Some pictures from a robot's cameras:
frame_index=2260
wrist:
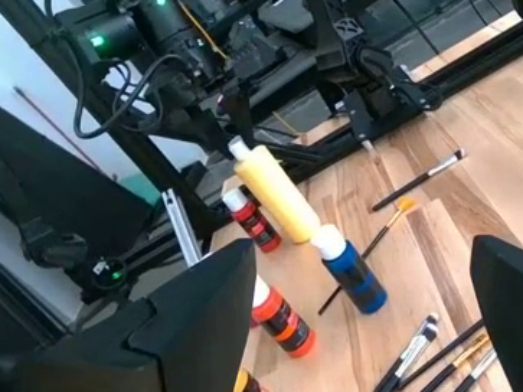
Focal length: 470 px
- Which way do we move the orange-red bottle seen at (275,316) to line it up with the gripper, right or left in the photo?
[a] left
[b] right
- b
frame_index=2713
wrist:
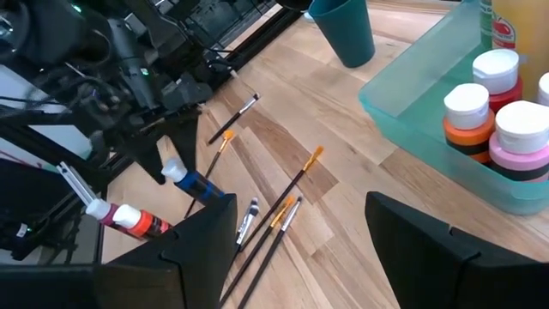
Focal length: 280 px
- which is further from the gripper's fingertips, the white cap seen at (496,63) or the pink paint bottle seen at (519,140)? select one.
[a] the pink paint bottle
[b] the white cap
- b
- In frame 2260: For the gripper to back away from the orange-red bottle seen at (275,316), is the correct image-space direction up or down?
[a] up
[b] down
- a
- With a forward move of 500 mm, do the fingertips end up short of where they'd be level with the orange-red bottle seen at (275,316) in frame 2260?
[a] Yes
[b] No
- b
